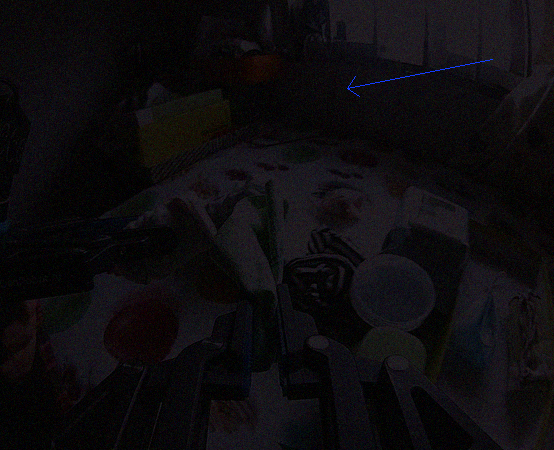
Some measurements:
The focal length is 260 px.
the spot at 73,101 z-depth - 72.9 centimetres
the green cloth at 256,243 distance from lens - 12.8 centimetres
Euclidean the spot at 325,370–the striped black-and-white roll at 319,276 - 16.0 centimetres
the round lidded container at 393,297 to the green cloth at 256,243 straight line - 11.6 centimetres
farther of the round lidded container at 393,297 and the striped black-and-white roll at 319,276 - the striped black-and-white roll
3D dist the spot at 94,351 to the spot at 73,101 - 108.1 centimetres
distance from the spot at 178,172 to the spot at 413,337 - 46.9 centimetres
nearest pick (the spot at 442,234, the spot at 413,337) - the spot at 413,337
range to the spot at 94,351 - 18.5 centimetres
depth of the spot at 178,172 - 47.1 centimetres
